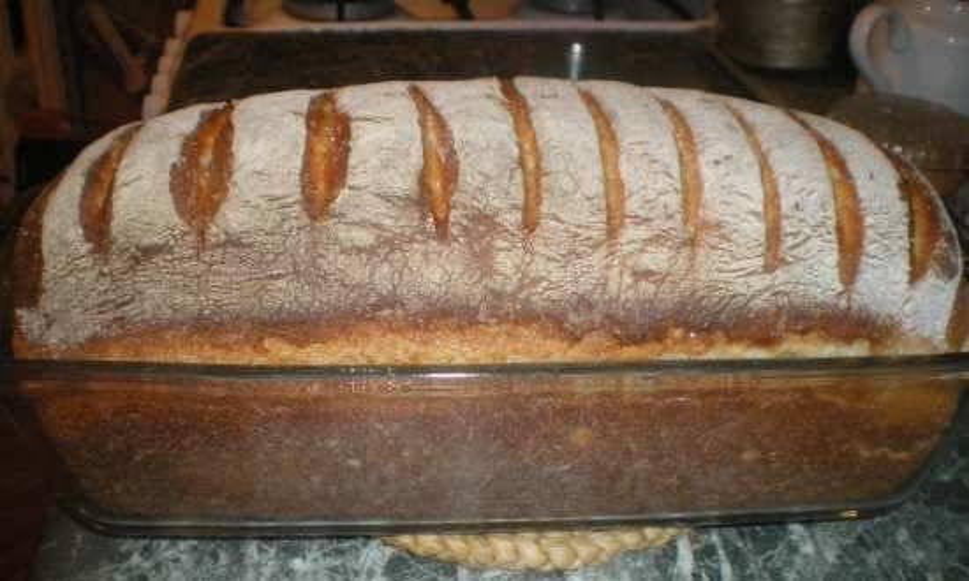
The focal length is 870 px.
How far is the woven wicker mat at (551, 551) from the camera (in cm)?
27.3
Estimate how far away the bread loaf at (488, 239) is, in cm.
26.9
